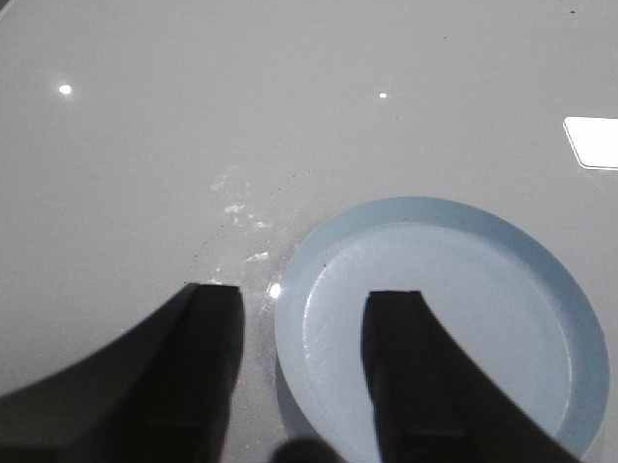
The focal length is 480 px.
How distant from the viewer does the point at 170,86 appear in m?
0.437

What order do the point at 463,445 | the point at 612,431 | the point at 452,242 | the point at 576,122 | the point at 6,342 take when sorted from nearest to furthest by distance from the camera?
the point at 463,445, the point at 612,431, the point at 6,342, the point at 452,242, the point at 576,122

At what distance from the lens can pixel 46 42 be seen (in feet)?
1.565

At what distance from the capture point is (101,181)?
1.192 feet

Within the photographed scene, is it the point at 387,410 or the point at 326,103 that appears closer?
the point at 387,410

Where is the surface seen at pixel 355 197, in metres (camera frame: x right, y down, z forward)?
(0.035, -0.026, 0.360)

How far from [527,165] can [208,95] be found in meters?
0.278

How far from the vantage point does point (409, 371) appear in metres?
0.089

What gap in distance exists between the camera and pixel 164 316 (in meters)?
0.101

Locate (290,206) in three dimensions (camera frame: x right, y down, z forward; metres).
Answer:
(-0.013, -0.018, 0.352)

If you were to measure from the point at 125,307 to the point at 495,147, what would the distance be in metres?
0.305

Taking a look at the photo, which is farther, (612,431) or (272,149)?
(272,149)

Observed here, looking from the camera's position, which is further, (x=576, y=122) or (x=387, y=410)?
(x=576, y=122)

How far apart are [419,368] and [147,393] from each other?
0.048m

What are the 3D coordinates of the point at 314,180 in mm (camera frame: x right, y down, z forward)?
(4, -39, 369)

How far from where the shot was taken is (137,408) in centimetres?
7.7

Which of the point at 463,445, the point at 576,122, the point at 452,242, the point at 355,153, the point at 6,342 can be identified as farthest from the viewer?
the point at 576,122

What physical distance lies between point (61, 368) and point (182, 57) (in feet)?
1.025

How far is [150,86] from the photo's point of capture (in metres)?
0.437

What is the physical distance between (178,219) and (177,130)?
98 millimetres

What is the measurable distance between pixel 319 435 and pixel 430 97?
0.308m

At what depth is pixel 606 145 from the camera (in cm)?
40.0

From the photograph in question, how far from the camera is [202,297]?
11.2 centimetres
